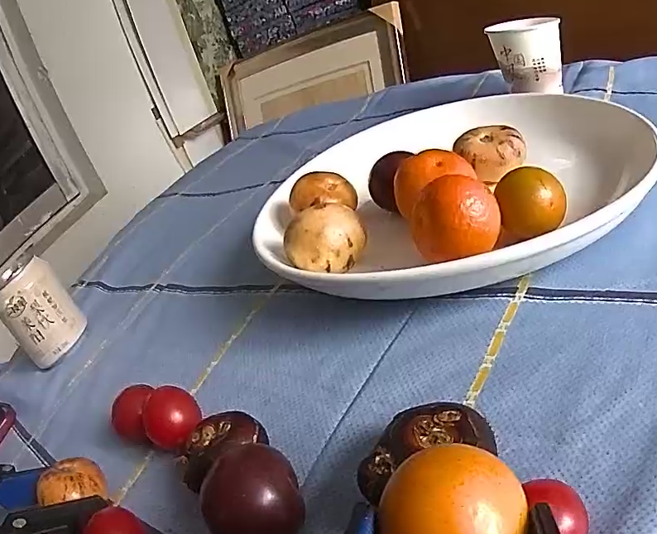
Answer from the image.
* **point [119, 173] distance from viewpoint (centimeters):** 146.9
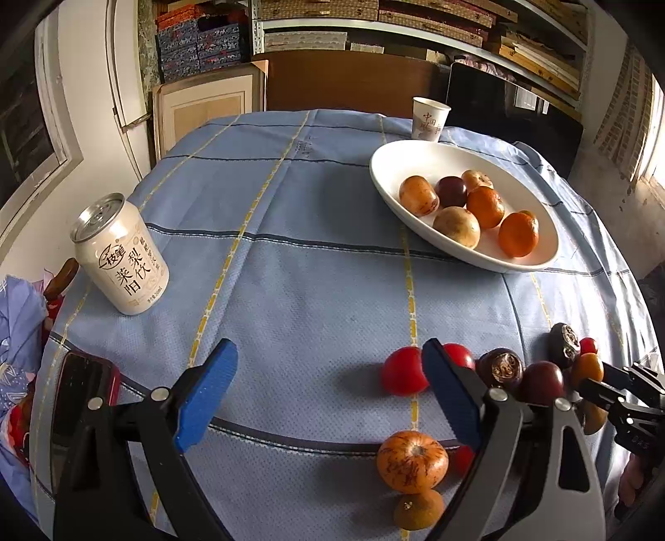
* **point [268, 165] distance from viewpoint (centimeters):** 32.6
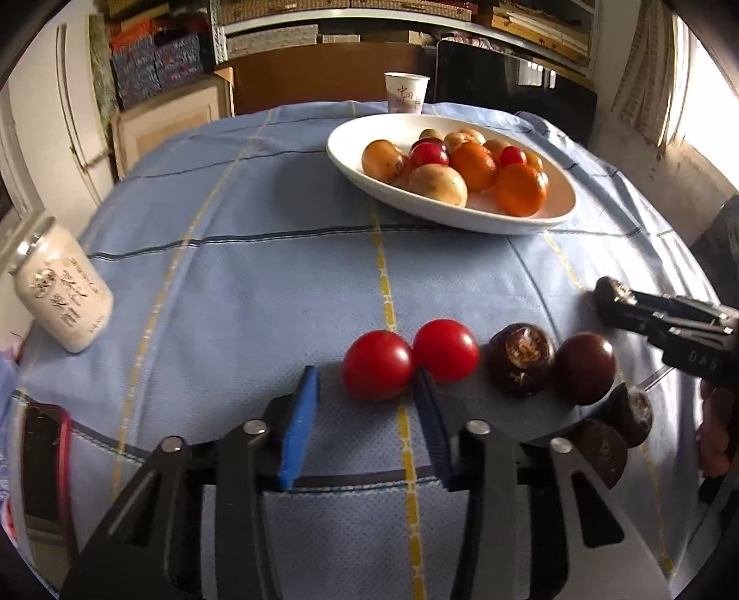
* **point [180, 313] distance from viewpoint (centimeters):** 15.7
